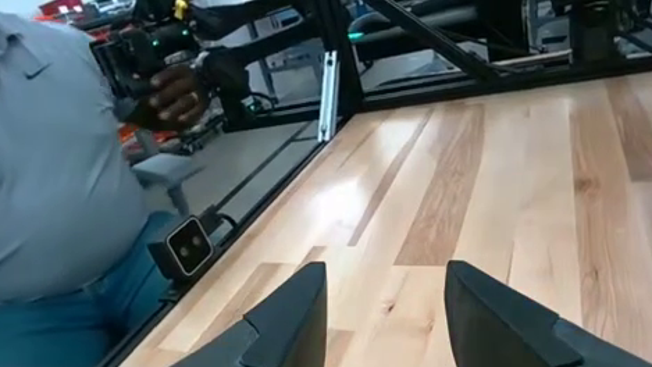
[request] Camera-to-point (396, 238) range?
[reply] about 0.393 meters
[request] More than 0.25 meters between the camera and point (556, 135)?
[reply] yep
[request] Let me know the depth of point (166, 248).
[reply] about 0.398 meters
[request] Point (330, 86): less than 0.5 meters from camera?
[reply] nope
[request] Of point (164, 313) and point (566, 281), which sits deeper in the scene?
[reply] point (164, 313)
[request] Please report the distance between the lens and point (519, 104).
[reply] about 0.597 meters
